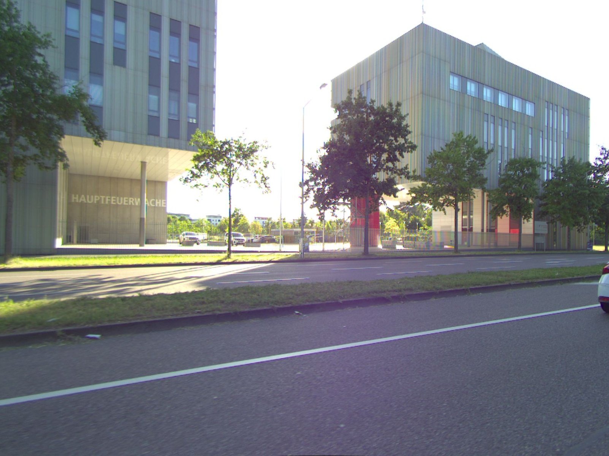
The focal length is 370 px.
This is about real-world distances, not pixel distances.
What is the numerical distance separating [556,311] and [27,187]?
88.2 feet

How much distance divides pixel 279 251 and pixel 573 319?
21884 mm

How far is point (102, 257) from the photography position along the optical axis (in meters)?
20.1

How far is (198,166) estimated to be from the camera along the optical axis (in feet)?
68.8

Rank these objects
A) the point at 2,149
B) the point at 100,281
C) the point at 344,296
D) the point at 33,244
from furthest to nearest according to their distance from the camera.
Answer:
the point at 33,244 → the point at 2,149 → the point at 100,281 → the point at 344,296

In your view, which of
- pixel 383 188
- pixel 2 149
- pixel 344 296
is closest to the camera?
pixel 344 296

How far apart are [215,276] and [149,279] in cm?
190

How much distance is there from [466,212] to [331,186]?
29650 millimetres

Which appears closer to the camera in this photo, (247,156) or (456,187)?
(247,156)

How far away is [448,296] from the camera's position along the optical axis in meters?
8.06

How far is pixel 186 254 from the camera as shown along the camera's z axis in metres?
23.2

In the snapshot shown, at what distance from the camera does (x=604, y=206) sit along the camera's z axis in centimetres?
4353

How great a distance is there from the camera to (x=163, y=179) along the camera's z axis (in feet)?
144

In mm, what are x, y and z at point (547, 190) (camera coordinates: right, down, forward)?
(27939, -4117, 41583)

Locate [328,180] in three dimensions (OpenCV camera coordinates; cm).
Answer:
(166, -310, 2529)

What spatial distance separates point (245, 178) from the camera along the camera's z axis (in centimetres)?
2315

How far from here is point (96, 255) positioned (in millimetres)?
21100

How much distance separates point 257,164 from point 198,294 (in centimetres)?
1586

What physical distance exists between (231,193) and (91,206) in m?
25.9

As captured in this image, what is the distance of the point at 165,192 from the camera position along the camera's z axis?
44137 millimetres

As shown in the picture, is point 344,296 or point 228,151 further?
point 228,151

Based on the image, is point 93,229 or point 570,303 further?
point 93,229

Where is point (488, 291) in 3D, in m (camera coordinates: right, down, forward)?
(4.53, 1.49, 8.97)
